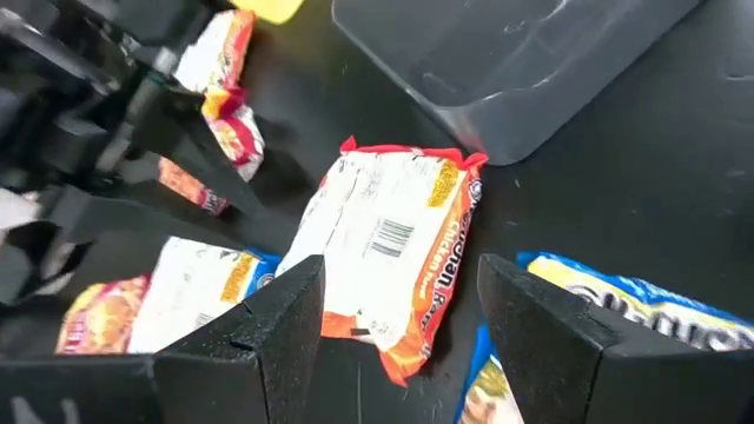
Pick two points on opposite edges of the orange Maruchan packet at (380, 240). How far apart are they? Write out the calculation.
Physical size ≈ 12.1 cm
Endpoints: (344, 336), (416, 148)
Size in pixels = sqrt((416 - 344)^2 + (336 - 148)^2) = 201 px
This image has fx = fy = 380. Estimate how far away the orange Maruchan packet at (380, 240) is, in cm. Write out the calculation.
Depth = focal length * physical size / size in pixels = 380 * 12.1 / 201 = 22.9 cm
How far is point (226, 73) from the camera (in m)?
0.381
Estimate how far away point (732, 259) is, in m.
0.166
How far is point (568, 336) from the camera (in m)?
0.066
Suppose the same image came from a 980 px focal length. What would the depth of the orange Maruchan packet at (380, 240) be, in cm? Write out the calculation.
Depth = focal length * physical size / size in pixels = 980 * 12.1 / 201 = 59.0 cm
